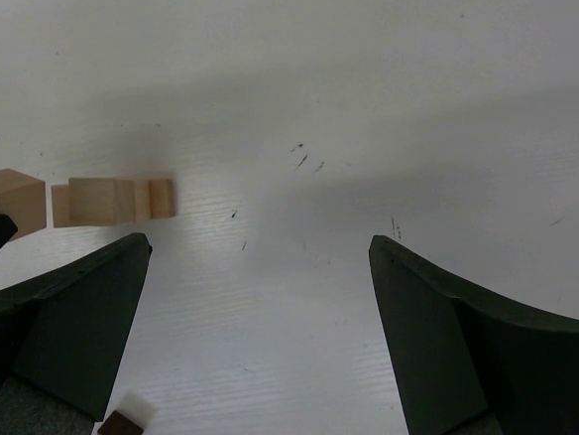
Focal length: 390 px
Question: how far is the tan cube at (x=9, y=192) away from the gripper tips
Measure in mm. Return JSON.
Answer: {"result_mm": 145}

